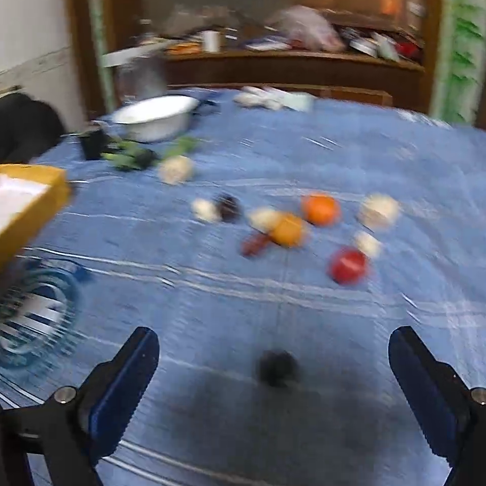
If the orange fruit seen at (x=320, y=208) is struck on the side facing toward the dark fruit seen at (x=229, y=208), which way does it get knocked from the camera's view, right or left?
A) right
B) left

A

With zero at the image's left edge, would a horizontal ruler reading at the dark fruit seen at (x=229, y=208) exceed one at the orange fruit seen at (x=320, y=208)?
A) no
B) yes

A

